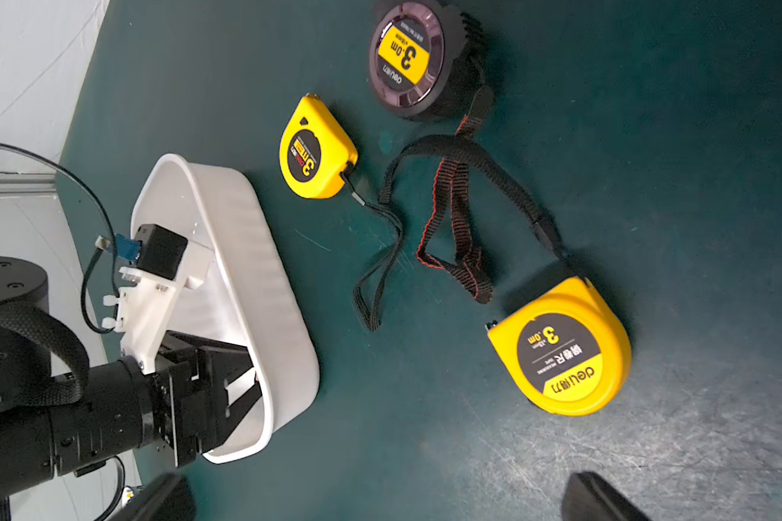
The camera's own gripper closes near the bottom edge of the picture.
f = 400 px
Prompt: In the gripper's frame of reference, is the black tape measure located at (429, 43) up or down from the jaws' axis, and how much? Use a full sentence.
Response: In the gripper's frame, the black tape measure located at (429, 43) sits relative to its pointing line, up or down, at 9.5 centimeters up.

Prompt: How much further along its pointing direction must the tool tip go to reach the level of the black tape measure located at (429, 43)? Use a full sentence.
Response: Counting only the direction the gripper points, the black tape measure located at (429, 43) is ahead of the jaw tips by 16.7 centimeters.

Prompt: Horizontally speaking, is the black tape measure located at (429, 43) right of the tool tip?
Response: Yes.

